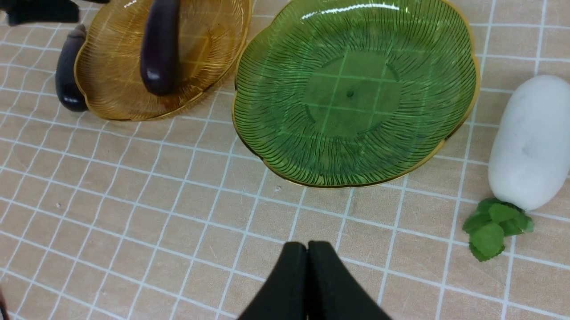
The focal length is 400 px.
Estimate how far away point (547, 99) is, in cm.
32.5
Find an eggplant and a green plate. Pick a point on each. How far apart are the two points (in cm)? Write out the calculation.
Eggplant: pixel (159, 50), depth ≈ 47.0 cm
Green plate: pixel (357, 78), depth ≈ 43.4 cm
Gap in the image plane ≈ 22.8 cm
Depth gap = 47.0 - 43.4 = 3.6 cm
Distance = √(gap in the image plane² + depth gap²) = √(22.8² + 3.6²) = 23.1 cm
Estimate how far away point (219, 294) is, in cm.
39.1
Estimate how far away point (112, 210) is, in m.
0.471
